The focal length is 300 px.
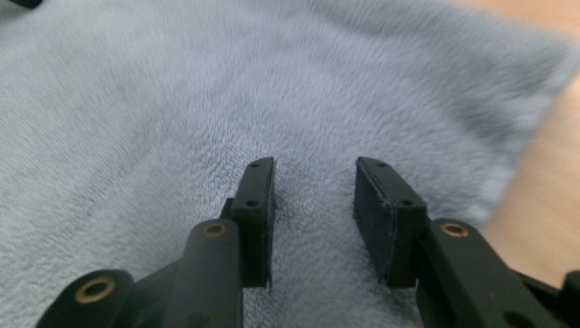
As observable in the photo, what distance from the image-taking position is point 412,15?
0.16m

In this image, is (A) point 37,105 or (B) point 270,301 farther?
(A) point 37,105

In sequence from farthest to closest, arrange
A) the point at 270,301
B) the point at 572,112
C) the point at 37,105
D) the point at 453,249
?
the point at 37,105 → the point at 572,112 → the point at 270,301 → the point at 453,249

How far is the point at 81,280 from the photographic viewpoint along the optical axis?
2.25 inches

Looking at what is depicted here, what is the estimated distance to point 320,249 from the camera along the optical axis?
0.09 meters

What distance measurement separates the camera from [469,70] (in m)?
0.14

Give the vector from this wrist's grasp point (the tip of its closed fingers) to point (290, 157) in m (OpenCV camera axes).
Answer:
(-0.008, -0.009, 0.009)

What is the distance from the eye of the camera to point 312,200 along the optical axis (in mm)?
103

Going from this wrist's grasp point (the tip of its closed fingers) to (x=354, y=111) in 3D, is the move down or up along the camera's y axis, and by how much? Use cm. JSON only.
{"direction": "up", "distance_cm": 3.0}

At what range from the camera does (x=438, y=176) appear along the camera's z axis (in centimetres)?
9.8

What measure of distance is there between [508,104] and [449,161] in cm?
5.9

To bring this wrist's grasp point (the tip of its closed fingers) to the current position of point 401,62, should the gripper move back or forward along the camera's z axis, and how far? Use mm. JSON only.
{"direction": "forward", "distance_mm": 38}

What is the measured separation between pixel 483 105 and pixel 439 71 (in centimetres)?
2.7

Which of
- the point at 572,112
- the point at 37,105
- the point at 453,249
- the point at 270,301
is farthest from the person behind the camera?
the point at 37,105

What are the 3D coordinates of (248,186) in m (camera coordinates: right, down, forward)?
(-0.011, 0.006, 0.082)

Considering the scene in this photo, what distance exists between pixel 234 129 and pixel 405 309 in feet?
0.31

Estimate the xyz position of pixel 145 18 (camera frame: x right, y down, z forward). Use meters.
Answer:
(-0.103, -0.104, 0.211)

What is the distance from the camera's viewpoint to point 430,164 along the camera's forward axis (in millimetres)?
101

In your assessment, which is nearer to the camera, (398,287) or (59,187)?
(398,287)

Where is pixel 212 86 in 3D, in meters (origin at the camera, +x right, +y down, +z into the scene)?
(-0.043, -0.043, 0.165)

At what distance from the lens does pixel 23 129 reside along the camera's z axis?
16.7cm

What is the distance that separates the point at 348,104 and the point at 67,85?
0.572ft

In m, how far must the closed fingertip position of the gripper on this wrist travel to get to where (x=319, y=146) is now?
0.02

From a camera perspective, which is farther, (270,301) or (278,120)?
(278,120)

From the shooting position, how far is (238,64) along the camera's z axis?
0.17 m

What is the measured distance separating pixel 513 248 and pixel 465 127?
50mm

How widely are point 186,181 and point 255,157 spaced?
0.03 metres
